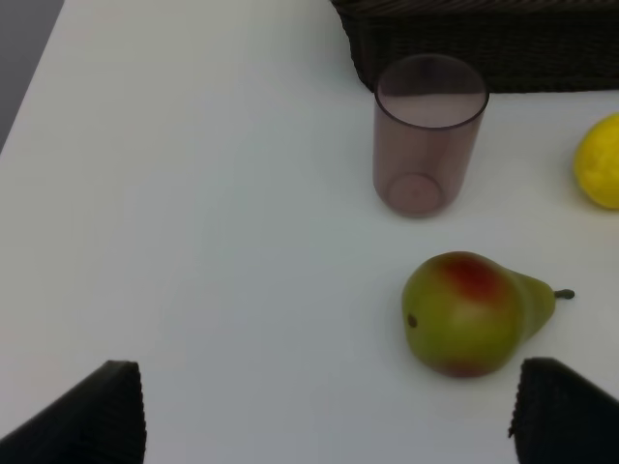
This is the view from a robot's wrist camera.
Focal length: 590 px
Operator: Tell me how wide the pear located at (471,309) is. Measure in meters. Leave out the unit.
Robot: 0.063
Operator: What's the cup located at (432,97)'s width? Measure in meters. Leave out the unit.
Robot: 0.055
Operator: Give the true size of the cup located at (432,97) along its longest axis. Measure in meters. Leave out the unit.
Robot: 0.096
Operator: Please tell me the depth of the pear located at (471,309) as seen from the camera. Measure in meters. Leave out the unit.
Robot: 0.276
Operator: Tell me the distance from the viewpoint to the lemon located at (596,163). Measure in meters. Leave out the unit.
Robot: 0.349
